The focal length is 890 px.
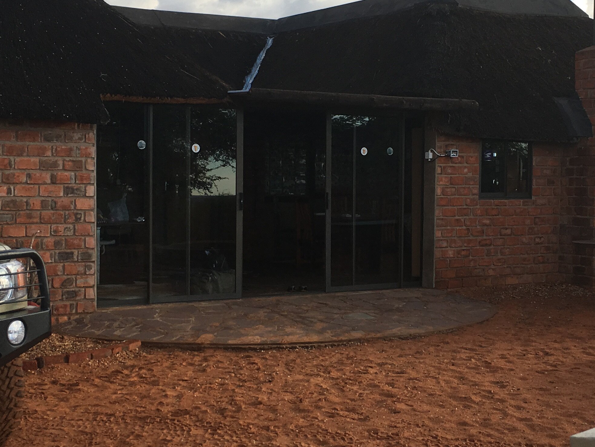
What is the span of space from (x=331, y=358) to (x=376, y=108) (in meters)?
4.47

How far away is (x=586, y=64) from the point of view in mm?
13514

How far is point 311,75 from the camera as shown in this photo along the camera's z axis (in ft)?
47.6

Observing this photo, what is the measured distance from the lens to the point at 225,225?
11108 mm

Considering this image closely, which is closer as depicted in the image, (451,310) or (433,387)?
(433,387)

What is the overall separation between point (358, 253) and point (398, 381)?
4.93 m

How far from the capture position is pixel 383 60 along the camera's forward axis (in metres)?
13.7

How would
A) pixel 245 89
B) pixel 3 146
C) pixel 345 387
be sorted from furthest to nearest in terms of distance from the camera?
1. pixel 245 89
2. pixel 3 146
3. pixel 345 387

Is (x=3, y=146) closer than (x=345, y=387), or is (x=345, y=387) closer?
(x=345, y=387)

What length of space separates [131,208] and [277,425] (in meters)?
4.90

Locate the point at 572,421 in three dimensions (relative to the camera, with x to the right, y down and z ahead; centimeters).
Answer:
(193, 139, 623)

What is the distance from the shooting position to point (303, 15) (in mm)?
16644

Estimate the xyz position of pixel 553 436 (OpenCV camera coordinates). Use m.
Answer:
(1.69, 1.40, 5.85)

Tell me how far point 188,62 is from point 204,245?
2.26 meters

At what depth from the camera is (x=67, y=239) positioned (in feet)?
31.8

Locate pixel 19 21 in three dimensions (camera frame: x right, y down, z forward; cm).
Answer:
(-310, -225, 1003)

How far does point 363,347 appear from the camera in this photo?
9.09 metres

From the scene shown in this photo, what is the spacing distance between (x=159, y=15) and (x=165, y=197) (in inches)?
264

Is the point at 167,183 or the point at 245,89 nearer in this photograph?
the point at 167,183

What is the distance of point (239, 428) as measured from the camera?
6.01 m

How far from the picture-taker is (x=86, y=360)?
822cm

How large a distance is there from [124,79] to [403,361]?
172 inches

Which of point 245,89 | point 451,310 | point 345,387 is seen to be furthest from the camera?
point 245,89
